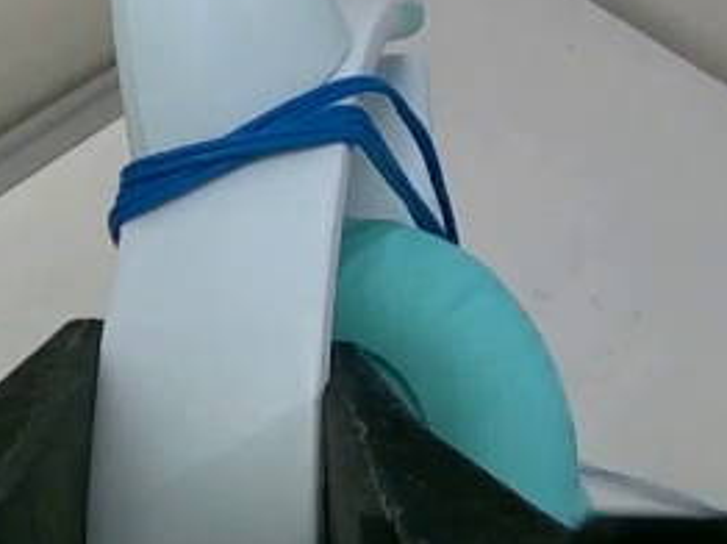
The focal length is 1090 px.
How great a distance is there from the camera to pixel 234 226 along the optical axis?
13.3 centimetres

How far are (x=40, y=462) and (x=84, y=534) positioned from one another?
0.094 feet

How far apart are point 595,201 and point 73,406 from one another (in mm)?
707

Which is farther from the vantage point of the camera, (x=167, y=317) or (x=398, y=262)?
(x=398, y=262)

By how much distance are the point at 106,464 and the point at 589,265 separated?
2.169 feet

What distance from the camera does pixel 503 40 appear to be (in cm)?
88.2

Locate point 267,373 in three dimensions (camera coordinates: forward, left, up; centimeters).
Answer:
(12.6, 1.1, -1.2)

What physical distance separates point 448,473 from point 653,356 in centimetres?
65.7

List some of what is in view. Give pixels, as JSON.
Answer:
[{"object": "blue cable", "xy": [281, 140]}]

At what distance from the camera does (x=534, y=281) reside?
74.3 centimetres

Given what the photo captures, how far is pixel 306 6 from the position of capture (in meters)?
0.143

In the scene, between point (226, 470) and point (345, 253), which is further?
point (345, 253)

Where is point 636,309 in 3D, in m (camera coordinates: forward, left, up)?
(0.747, -0.180, -0.024)

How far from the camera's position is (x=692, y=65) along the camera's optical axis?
916 mm

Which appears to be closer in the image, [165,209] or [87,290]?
[165,209]

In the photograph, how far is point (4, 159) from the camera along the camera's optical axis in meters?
0.717

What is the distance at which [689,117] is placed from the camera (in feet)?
2.853

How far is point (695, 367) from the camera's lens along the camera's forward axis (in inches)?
28.68
